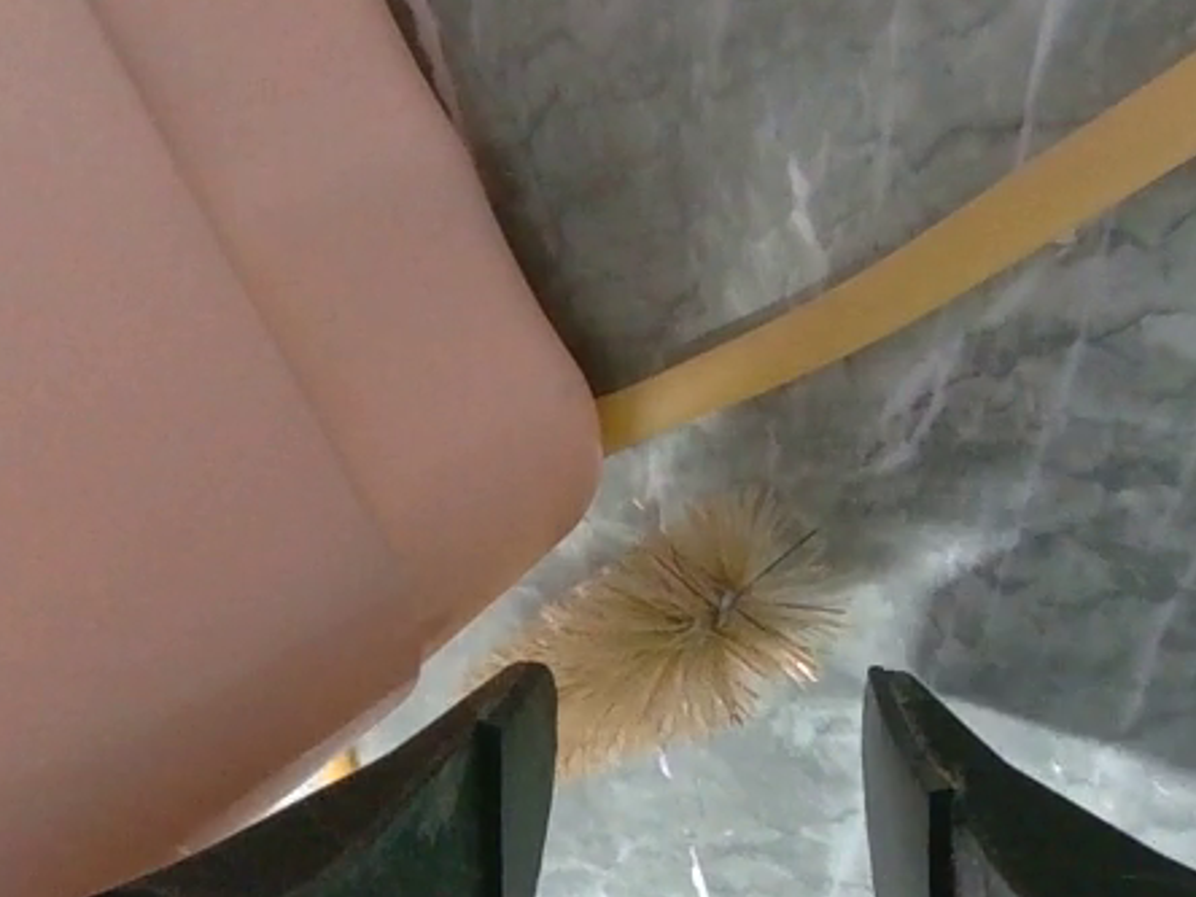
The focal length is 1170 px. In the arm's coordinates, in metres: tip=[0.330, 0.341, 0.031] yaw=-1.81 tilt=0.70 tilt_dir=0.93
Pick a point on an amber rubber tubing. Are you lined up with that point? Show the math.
Amber rubber tubing: at (1173, 127)
Going straight down, the gripper lands at: (778, 635)
Error right in the picture: about 0.038 m
Error up in the picture: about 0.072 m
Picture right, in the arm's axes = (cos(yaw), sin(yaw)) = (cos(-1.81), sin(-1.81)) = (-0.237, -0.972)
Picture up, in the arm's axes = (-sin(yaw), cos(yaw)) = (0.972, -0.237)
Move = error right * picture right + error up * picture up = 0.038 * (-0.237, -0.972) + 0.072 * (0.972, -0.237) = (0.061, -0.054) m
New position = tip + move = (0.330, 0.341) + (0.061, -0.054) = (0.391, 0.287) m
Length of the move = sqrt(0.061^2 + (-0.054)^2) = 0.081 m
Lined up (within 0.02 m)? 0.081 >= 0.02, so no
